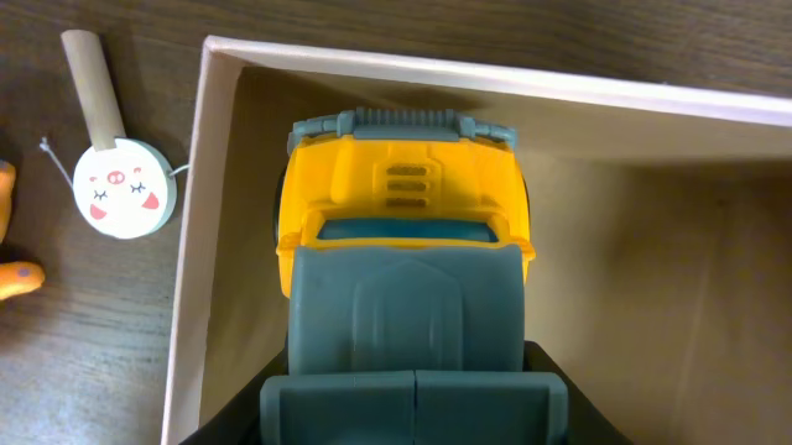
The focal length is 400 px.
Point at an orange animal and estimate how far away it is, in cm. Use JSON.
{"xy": [20, 273], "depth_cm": 21.2}
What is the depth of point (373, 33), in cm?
19.4
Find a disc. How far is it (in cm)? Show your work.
Location: (125, 186)
Edge pixels: (112, 149), (139, 236)
Size in the image = √((139 − 112)² + (236 − 149)²) = 91 px
Actual size ≈ 4.6 cm
Depth = focal length × actual size / size in the image = 400 × 4.6 / 91 = 20.2 cm
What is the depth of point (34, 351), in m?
0.225
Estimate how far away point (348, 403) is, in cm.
6.4
